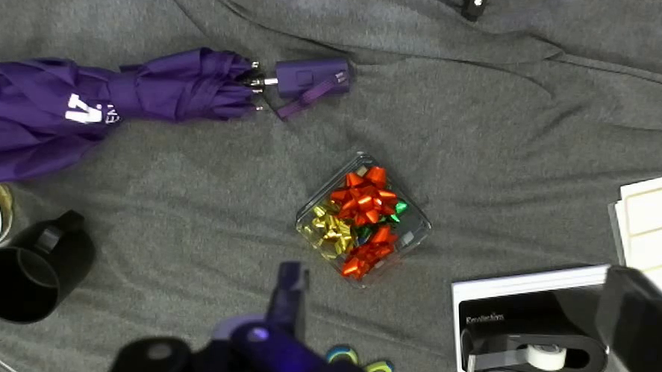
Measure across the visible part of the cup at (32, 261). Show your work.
Actual size ≈ 8.5 cm
Opposite edges: (16, 235), (59, 303)
Size in the image = √((59 − 16)² + (303 − 235)²) = 80 px
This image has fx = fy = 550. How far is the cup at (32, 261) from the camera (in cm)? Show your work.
Depth = focal length × actual size / size in the image = 550 × 8.5 / 80 = 58.4 cm
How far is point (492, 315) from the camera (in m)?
0.662
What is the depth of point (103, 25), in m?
0.553
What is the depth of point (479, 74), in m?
0.588
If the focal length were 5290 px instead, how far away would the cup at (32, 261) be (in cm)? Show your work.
Depth = focal length × actual size / size in the image = 5290 × 8.5 / 80 = 562.1 cm
